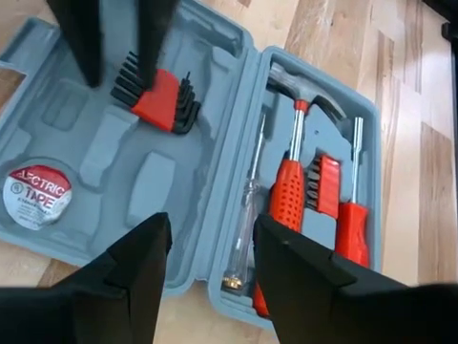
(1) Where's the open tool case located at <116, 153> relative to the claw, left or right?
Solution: Left.
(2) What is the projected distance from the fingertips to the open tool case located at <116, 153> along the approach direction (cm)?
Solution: 8.7cm.
